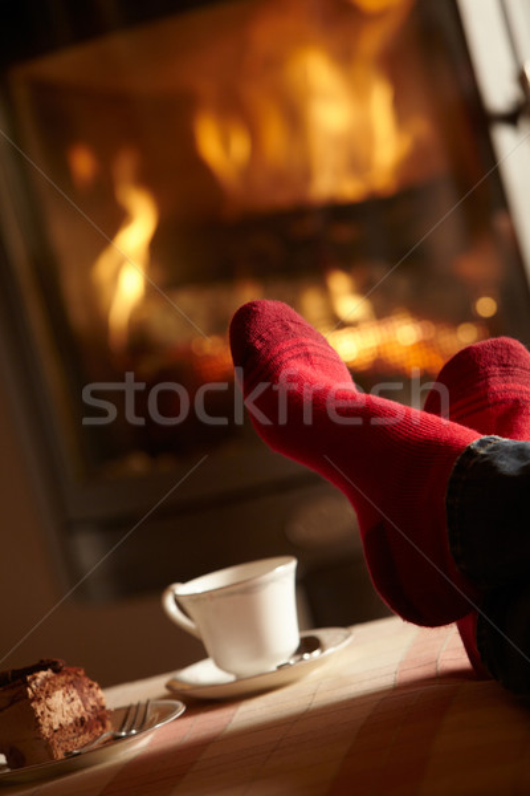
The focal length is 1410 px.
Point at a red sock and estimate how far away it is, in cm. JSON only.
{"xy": [358, 455], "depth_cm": 98.9}
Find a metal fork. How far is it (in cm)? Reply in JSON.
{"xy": [123, 729], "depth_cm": 95.3}
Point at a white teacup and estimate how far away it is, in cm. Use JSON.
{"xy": [241, 613], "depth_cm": 100.0}
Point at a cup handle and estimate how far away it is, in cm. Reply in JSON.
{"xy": [176, 610], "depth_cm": 108.1}
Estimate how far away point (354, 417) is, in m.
0.990
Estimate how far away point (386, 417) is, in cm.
95.9
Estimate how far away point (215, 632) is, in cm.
100.8
